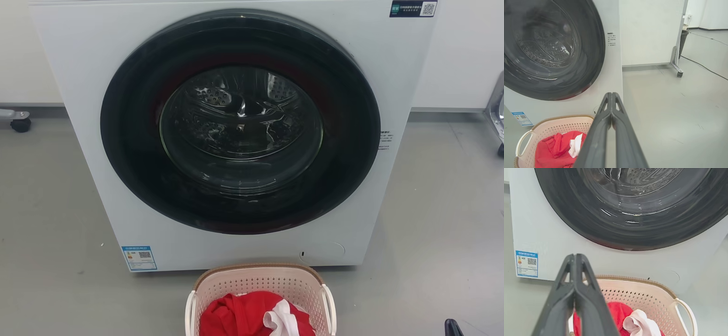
* **the spot at (526, 175) distance to camera:** 422 millimeters
* **viewer distance to the spot at (693, 300):** 857 millimeters
* **measured depth of the spot at (575, 220):** 480 millimeters
* **spatial distance the spot at (709, 181) to the spot at (559, 222):** 370 millimeters
* **Euclidean the spot at (526, 175)–the spot at (575, 220):** 156 millimeters
* **the spot at (645, 327) camera range:** 518 millimeters
